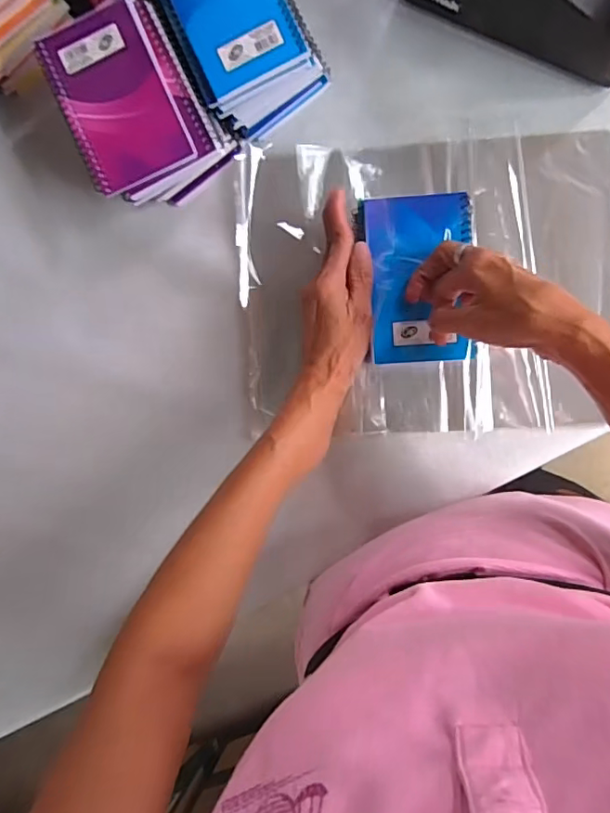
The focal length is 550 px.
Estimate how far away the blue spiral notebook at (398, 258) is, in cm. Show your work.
Edges: (415, 196), (415, 363)
True size: about 13.4 cm
Size in pixels = 363 - 196 = 167 px
Depth = focal length * true size / size in pixels = 550 * 13.4 / 167 = 44.1 cm
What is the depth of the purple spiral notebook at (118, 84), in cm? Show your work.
Edges: (88, 13), (163, 178)
True size: about 14.5 cm
Size in pixels = sqrt((163 - 88)^2 + (178 - 13)^2) = 181 px
Depth = focal length * true size / size in pixels = 550 * 14.5 / 181 = 44.1 cm
